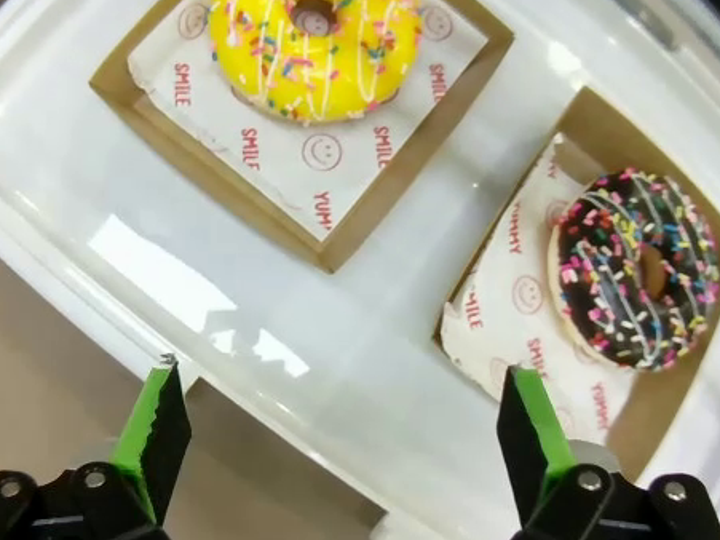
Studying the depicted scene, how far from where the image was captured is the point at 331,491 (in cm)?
25.5

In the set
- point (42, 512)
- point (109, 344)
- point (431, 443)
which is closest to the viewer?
point (42, 512)

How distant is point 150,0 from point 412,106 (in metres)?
0.14

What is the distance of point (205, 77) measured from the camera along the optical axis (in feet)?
0.83

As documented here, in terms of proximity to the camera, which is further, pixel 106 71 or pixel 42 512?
pixel 106 71

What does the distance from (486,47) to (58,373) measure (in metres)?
0.25

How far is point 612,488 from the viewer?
94 mm

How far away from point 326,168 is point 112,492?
0.636 feet

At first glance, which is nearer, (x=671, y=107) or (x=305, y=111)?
(x=305, y=111)

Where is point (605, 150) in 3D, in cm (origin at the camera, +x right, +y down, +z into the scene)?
(12.3, -5.7, 26.8)

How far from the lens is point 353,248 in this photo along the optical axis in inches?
9.79

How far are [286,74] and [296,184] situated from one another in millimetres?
52

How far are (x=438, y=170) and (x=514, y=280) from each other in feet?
0.21

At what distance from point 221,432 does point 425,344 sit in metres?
0.10

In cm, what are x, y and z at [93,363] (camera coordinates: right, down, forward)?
(-11.8, 4.3, 23.9)

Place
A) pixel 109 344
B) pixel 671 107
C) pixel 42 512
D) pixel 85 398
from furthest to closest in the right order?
pixel 671 107, pixel 85 398, pixel 109 344, pixel 42 512

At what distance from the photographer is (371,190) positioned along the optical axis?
0.26m

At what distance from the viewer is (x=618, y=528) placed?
9.0cm

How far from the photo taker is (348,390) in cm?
25.4

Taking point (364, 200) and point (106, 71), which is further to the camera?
point (364, 200)

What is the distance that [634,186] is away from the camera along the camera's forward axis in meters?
0.25

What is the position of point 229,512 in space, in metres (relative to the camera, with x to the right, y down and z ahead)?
(-0.058, 0.111, 0.245)

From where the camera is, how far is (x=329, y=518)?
253 millimetres
